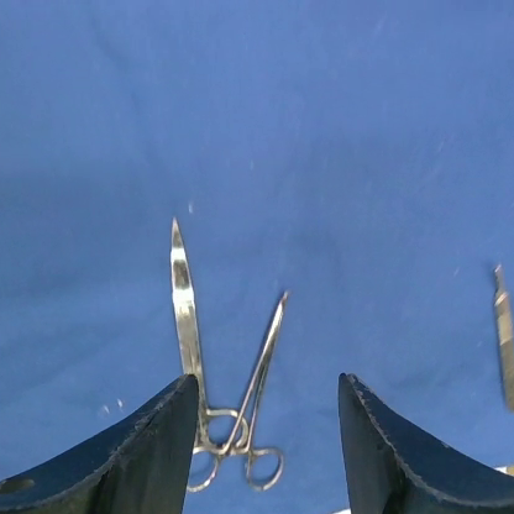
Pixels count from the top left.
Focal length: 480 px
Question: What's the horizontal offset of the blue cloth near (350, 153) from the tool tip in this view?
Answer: right 1.5 inches

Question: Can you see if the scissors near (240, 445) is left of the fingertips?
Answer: yes

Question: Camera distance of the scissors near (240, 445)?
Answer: 11.4 inches

